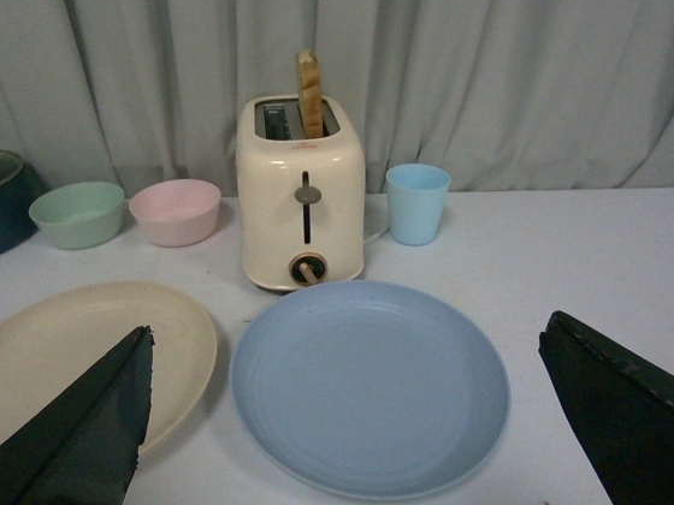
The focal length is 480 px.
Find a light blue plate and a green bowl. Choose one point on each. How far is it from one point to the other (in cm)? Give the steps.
Light blue plate: at (370, 390), depth ≈ 40.4 cm
Green bowl: at (65, 207), depth ≈ 66.7 cm
Offset across the image ≈ 41.5 cm
Depth offset = 66.7 - 40.4 = 26.3 cm
Total distance = √(offset across the image² + depth offset²) = √(41.5² + 26.3²) = 49.1 cm
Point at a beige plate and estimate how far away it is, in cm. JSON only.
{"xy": [28, 360], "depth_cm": 43.7}
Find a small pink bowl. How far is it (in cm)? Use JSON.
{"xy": [164, 207], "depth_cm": 67.4}
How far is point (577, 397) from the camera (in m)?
0.09
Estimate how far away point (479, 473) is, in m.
0.34
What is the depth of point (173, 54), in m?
0.61
